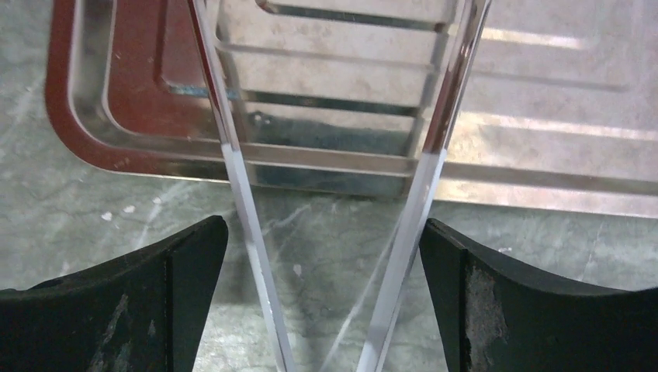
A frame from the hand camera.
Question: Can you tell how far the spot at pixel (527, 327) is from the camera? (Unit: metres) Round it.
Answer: Depth: 0.07 metres.

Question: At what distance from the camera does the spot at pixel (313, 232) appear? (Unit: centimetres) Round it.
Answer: Estimated at 16 centimetres.

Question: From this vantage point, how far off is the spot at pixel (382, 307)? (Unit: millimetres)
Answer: 163 millimetres or so.

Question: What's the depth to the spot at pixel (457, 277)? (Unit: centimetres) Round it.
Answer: That's 10 centimetres.

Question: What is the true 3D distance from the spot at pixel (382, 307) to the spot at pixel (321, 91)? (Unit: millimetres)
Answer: It comes to 110 millimetres.

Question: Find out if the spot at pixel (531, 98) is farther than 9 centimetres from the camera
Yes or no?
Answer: Yes.

